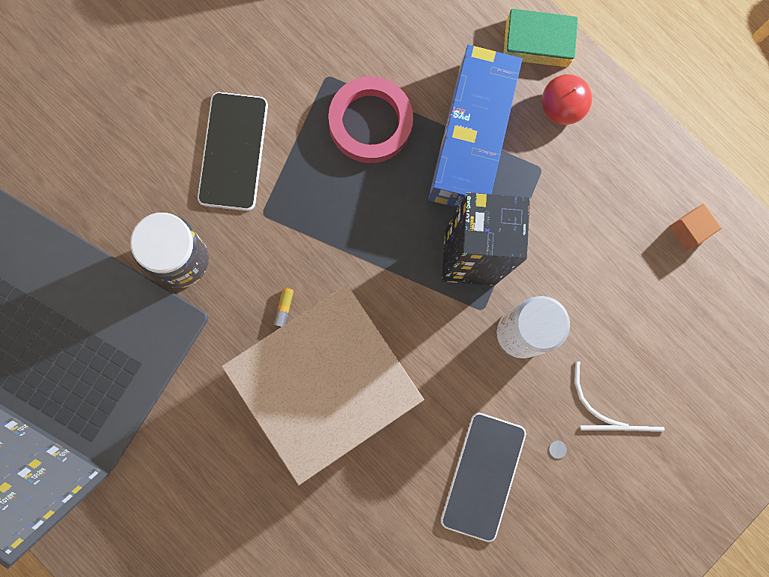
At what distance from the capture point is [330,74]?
1162mm

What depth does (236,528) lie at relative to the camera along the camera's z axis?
1072 mm

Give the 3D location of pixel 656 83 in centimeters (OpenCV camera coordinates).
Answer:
(66.4, -49.9, 210.5)

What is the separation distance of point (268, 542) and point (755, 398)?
0.66 m

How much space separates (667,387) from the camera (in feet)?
3.69

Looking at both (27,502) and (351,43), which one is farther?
(351,43)

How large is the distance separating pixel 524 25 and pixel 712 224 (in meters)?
0.36

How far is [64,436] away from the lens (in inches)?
41.95

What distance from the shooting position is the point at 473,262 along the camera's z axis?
0.98 metres

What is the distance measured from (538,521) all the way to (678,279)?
36.8 cm

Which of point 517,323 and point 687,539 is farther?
point 687,539

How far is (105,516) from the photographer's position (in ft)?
3.50

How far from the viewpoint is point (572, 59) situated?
1156 mm

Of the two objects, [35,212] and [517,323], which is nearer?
[517,323]

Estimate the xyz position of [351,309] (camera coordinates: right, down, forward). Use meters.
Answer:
(-0.040, 0.025, 1.027)

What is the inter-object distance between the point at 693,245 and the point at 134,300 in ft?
2.38

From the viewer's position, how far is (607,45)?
211.3cm
